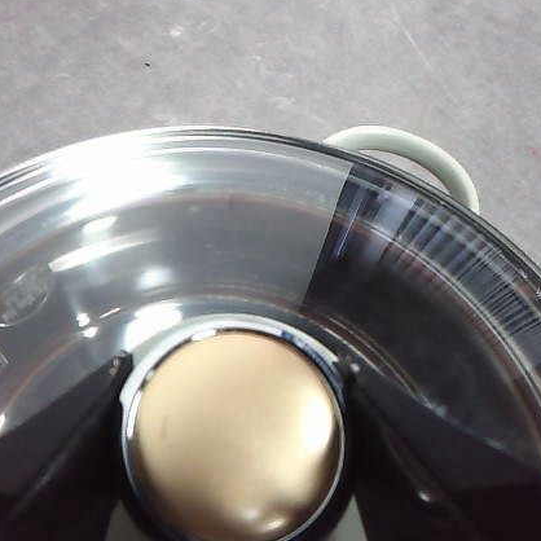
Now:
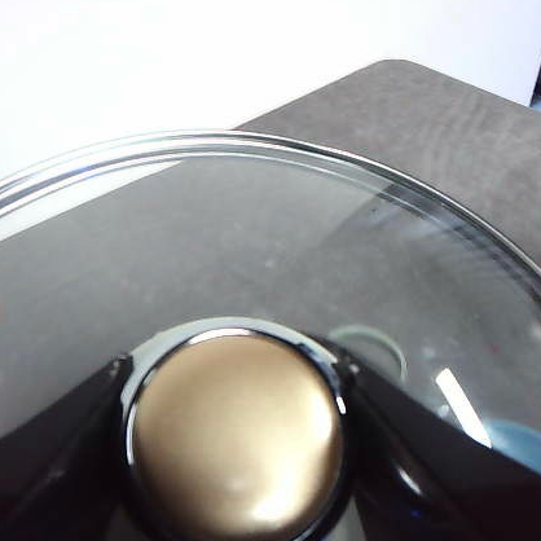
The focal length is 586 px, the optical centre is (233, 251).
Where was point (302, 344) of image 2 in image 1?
moved
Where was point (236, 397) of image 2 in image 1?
moved
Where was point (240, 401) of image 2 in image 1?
moved
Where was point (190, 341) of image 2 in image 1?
moved
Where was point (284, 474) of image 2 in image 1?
moved
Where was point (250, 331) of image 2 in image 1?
moved
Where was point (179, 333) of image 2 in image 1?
moved
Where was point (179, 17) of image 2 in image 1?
out of view
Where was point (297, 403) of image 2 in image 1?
moved
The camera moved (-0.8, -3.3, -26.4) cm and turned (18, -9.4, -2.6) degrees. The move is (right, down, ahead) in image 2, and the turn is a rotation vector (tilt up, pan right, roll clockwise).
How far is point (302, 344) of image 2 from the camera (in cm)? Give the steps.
Same point in image 1: it moved, so can't triangulate
Estimated depth ≈ 11.2 cm
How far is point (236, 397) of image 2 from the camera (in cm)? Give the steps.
Same point in image 1: it moved, so can't triangulate
Estimated depth ≈ 10.1 cm
